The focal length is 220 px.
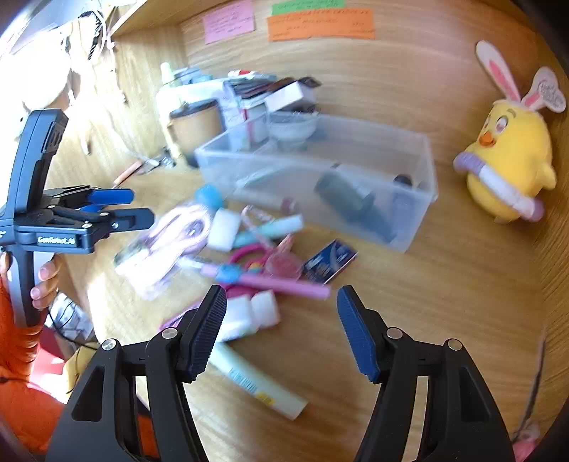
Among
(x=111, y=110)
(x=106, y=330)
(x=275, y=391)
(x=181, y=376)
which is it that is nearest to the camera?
(x=181, y=376)

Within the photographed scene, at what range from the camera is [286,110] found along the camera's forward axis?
0.356 meters

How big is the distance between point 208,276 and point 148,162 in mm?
401

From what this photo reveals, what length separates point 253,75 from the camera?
299 mm

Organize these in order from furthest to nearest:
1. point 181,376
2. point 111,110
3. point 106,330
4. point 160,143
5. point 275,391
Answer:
1. point 160,143
2. point 111,110
3. point 106,330
4. point 275,391
5. point 181,376

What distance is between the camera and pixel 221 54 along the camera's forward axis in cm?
37.3

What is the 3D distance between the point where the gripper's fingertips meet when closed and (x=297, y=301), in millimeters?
51

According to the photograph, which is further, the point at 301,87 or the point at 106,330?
the point at 301,87

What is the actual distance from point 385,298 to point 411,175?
0.205 meters

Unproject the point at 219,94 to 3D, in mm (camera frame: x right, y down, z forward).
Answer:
(-106, -249, 317)

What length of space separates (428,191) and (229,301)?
18.2 cm

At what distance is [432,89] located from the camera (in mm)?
237

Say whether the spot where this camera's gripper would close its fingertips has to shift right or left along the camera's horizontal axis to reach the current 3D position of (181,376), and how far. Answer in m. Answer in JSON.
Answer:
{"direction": "left", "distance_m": 0.036}

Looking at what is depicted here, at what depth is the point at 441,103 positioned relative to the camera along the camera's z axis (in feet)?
0.805

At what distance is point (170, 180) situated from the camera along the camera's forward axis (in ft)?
1.180

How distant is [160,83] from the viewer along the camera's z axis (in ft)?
1.264

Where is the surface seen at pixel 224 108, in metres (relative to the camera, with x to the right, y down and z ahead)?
(-0.103, -0.238, 0.350)

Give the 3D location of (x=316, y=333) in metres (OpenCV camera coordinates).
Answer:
(0.028, 0.074, 0.154)

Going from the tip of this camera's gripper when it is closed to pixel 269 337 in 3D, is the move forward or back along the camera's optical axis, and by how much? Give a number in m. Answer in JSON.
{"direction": "forward", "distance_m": 0.027}

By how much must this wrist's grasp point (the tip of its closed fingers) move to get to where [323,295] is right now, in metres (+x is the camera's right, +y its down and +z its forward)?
(0.030, 0.006, 0.023)

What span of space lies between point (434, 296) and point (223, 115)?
0.429 metres

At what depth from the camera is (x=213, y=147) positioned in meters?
0.254

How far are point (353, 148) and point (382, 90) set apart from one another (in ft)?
0.465

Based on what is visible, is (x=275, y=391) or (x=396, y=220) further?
(x=396, y=220)

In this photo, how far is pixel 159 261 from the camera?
0.631 ft

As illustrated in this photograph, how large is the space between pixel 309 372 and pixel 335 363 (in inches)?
0.77

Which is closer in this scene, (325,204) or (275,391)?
(275,391)
